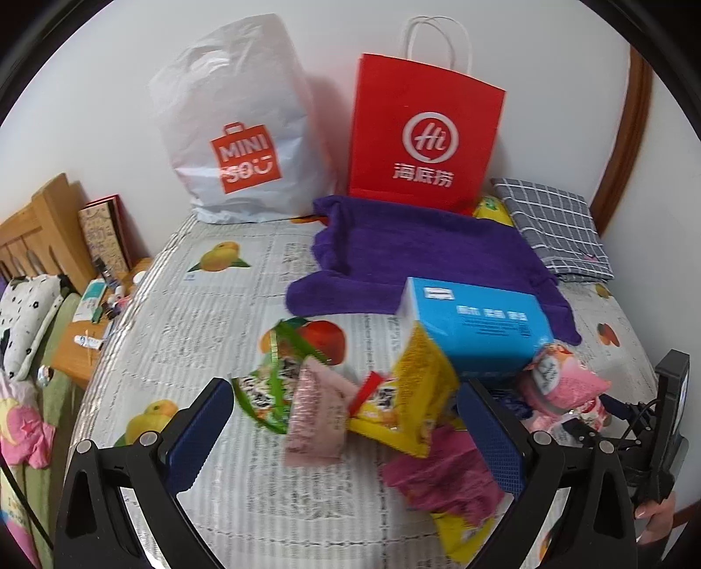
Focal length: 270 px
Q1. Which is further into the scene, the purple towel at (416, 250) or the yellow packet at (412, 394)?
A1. The purple towel

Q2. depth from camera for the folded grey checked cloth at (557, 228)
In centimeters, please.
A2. 43.0 centimetres

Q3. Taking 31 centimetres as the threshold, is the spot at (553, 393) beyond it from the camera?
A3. No

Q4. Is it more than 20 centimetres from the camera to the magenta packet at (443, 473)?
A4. No

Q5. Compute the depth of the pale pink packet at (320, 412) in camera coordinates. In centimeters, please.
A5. 17.3 centimetres

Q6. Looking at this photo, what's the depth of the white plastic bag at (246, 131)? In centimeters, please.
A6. 28.6 centimetres

